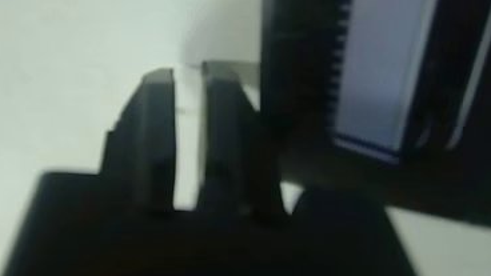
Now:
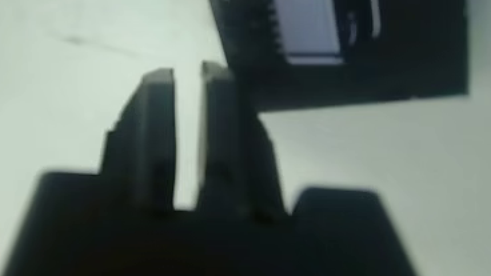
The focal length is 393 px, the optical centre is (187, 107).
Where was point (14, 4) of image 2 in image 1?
[117, 73]
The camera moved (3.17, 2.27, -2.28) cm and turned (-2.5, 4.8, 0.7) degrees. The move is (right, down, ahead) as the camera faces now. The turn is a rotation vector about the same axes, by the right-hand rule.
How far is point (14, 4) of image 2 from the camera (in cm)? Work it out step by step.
Same point in image 1: (117, 73)
Lens distortion: small
Corrected for the turn = (117, 73) rotated by (2.5, -4.8, -0.7) degrees = (81, 56)
Parallax in x = 81 - 14 = 67 px
Pixels from centre = 81 - 187 = -106 px
Depth = (focal length · move right - pixels from centre · move ahead) / parallax = (393 · 3.17 - (-106) · (-2.28)) / 67 = (1245.81 - 241.68) / 67 = 1004.13 / 67 = 15.0 cm
